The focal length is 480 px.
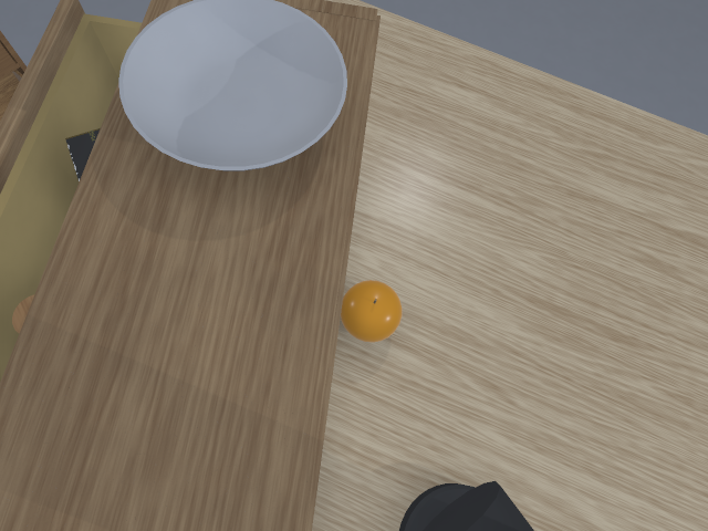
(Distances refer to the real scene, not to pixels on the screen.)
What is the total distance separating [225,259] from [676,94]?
227.8cm

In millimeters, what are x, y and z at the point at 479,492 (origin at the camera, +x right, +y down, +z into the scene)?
(115, 209, 437)

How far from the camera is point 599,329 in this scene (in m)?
0.63

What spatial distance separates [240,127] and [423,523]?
43.0 cm

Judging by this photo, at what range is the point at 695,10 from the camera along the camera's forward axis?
85.75 inches

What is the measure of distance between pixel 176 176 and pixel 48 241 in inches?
7.03

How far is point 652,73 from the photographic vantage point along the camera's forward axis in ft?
6.58

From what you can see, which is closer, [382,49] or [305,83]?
[305,83]

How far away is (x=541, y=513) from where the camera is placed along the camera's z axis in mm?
542

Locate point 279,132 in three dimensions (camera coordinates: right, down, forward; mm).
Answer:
(-61, -109, 388)

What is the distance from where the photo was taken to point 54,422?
29.8 centimetres

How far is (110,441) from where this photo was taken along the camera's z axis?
0.973 feet

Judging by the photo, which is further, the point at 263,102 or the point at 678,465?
the point at 678,465

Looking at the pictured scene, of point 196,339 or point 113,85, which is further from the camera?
point 113,85

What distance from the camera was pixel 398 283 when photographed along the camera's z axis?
63.2 cm

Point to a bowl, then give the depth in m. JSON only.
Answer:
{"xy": [232, 83], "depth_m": 0.403}

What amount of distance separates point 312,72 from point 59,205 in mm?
278

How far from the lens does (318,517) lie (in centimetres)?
52.2
